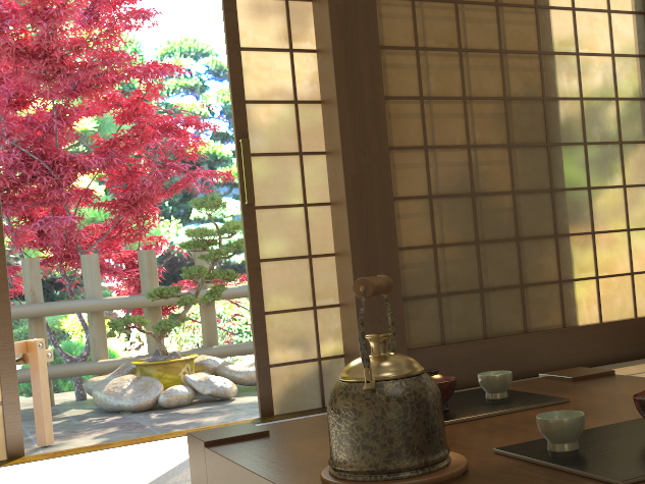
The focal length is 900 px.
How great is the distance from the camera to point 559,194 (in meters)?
4.86

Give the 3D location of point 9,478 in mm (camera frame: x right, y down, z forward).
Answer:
(-1129, 858, 3356)

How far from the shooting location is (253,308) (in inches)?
168

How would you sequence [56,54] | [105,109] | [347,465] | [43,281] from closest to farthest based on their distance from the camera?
1. [347,465]
2. [56,54]
3. [105,109]
4. [43,281]

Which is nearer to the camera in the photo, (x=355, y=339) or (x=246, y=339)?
(x=355, y=339)

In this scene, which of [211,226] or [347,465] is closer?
[347,465]

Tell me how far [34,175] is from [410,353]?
3625mm

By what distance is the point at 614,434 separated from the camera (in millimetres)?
1402

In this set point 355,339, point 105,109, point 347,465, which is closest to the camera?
point 347,465

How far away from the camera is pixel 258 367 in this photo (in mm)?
4250

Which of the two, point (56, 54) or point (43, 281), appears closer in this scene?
point (56, 54)

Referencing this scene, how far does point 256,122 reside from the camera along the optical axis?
4336 mm

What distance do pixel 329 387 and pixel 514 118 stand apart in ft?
5.67

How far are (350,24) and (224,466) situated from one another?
3.10 metres

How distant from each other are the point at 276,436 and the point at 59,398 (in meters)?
6.25

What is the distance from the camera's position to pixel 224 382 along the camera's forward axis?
569cm

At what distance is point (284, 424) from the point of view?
1.87 m

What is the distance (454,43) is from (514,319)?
1471 millimetres

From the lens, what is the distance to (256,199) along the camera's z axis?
4.31 meters

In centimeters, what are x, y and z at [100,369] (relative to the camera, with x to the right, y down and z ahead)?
(-154, 89, 641)

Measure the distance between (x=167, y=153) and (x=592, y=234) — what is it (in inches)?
136

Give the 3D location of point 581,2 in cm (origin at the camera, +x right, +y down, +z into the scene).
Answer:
(145, -134, 500)

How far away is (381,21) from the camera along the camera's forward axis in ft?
14.8
